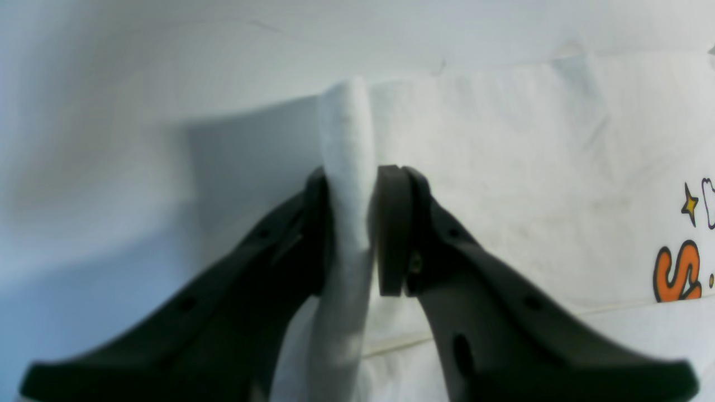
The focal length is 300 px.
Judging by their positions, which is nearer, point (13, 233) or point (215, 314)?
point (215, 314)

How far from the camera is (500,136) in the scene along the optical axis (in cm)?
16.7

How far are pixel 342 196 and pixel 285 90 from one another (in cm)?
7.1

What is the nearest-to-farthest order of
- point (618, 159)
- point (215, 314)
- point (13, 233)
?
1. point (215, 314)
2. point (13, 233)
3. point (618, 159)

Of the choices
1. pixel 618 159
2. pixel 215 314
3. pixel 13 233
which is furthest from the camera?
pixel 618 159

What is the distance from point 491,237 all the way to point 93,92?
0.190m

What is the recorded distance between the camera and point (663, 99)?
0.213m

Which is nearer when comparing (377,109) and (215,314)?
(215,314)

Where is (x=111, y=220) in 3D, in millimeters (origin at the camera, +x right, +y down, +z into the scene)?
(-99, 6, 118)

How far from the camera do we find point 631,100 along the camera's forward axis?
0.664 ft

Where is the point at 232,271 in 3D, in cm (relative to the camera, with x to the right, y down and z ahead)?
(-3.1, 1.6, 7.1)

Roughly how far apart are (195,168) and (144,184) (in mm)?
20

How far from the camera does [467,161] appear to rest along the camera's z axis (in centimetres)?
16.0

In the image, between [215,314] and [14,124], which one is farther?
[14,124]

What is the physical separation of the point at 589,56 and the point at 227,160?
0.229m

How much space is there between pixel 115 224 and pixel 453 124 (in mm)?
159

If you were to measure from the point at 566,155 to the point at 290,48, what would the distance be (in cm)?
16.5

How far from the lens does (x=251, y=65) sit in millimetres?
137

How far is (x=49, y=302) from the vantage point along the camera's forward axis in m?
0.110

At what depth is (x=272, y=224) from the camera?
0.291ft

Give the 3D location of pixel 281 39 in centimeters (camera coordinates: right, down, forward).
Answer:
(-3.8, -7.7, 14.1)

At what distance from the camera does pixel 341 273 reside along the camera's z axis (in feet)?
0.327

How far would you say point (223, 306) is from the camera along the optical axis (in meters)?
0.063
